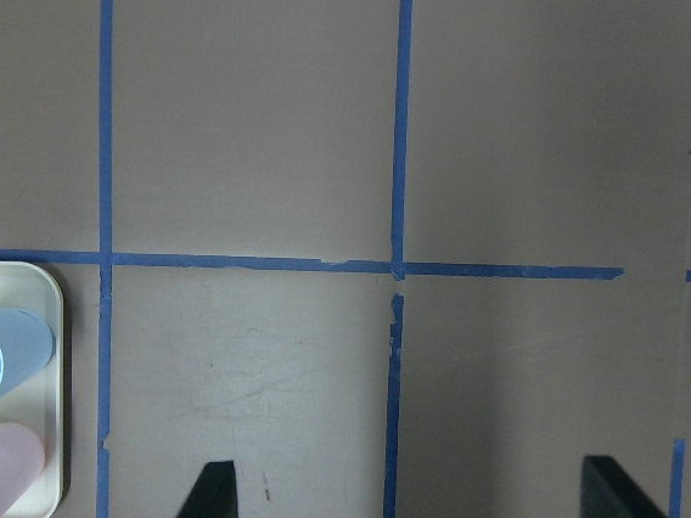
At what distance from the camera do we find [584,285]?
460 millimetres

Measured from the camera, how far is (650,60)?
0.452 meters

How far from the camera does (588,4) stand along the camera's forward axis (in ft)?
1.482

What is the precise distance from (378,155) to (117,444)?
0.326 metres

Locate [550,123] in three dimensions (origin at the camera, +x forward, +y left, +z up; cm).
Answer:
(45.6, -16.7, 11.0)

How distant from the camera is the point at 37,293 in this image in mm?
469

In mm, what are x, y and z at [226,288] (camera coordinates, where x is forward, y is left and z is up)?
(469, 98, -25)

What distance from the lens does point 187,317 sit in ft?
1.545

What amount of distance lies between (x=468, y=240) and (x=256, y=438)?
24.3cm

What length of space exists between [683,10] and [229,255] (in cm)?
41.9

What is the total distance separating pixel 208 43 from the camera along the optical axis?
462 mm

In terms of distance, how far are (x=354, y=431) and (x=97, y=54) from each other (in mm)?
373

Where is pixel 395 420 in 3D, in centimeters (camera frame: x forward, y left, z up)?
(46.9, -4.2, -13.5)

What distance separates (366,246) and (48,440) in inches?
12.24

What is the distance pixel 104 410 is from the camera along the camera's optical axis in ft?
1.561

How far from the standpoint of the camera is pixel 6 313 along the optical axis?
0.437 metres

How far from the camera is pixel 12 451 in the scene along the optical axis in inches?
17.13

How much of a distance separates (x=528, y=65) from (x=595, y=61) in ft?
0.178
